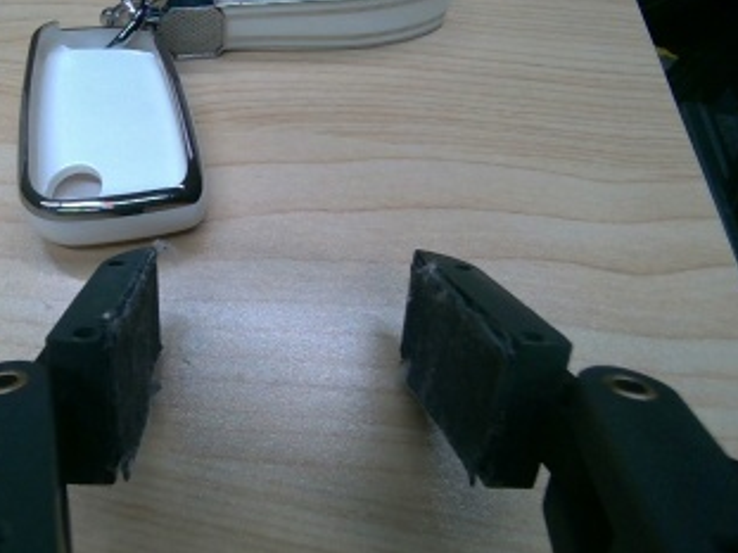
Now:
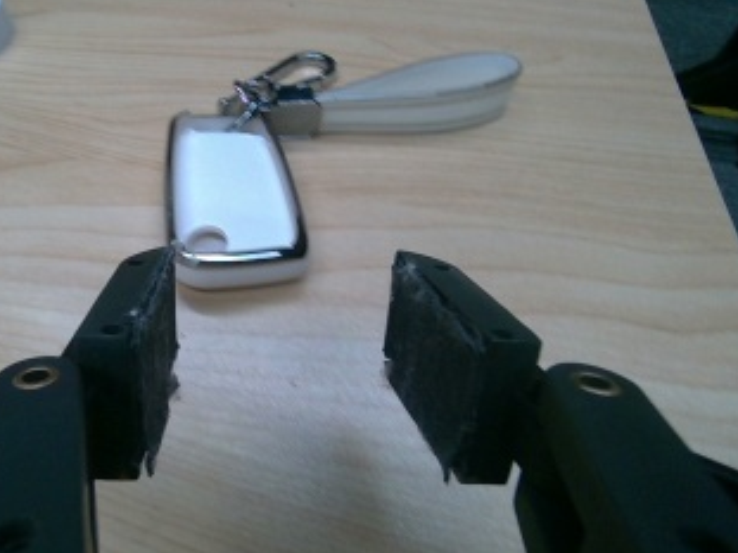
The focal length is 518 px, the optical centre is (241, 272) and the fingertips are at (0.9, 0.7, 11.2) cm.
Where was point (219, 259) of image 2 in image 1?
[91, 208]
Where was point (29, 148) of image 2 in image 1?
out of view
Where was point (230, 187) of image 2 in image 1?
[109, 117]
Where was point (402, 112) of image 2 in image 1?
[322, 21]
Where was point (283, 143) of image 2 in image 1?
[178, 62]
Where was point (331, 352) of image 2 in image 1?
[235, 318]
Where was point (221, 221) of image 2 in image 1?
[96, 160]
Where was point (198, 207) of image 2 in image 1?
[66, 143]
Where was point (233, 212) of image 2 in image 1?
[112, 148]
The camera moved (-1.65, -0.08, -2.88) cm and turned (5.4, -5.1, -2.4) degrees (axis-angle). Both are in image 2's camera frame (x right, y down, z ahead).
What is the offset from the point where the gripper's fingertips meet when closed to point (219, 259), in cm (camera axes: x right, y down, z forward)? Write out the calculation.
Match in image 1: (91, 208)
Lens distortion: small
Without the rotation = (91, 208) rotated by (-5.4, 5.1, 2.4) degrees = (142, 253)
Parallax in x = 142 − 219 = -77 px
Pixels from centre = 142 − 241 = -99 px
Depth = (focal length × move right − pixels from centre × move ahead) ÷ parallax = (518 × (-1.65) − (-99) × (-2.88)) ÷ (-77) = (-854.7 − 285.12) ÷ (-77) = -1139.82 ÷ (-77) = 14.8 cm
Right of the camera = (x − centre x) × depth ÷ focal length = (219 − 241) × 14.8 ÷ 518 = -0.6 cm
Down from the camera = (y − centre y) × depth ÷ focal length = (259 − 272) × 14.8 ÷ 518 = -0.4 cm
Offset = (right, down, depth) − fingertips = (-0.6, -0.4, 14.8) − (0.9, 0.7, 11.2) = (-1.5, -1.1, 3.6) cm
Would closing now pinch that exact spot? no
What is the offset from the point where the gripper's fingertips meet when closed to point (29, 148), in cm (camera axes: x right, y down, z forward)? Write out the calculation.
Match in image 1: out of view, so can't triangulate
Depth by eye ≈ 19.4 cm
Right of the camera = (x − centre x) × depth ÷ focal length = (29 − 241) × 19.4 ÷ 518 = -7.9 cm
Down from the camera = (y − centre y) × depth ÷ focal length = (148 − 272) × 19.4 ÷ 518 = -4.6 cm
Offset = (right, down, depth) − fingertips = (-7.9, -4.6, 19.4) − (0.9, 0.7, 11.2) = (-8.8, -5.3, 8.2) cm
Would closing now pinch that exact spot? no
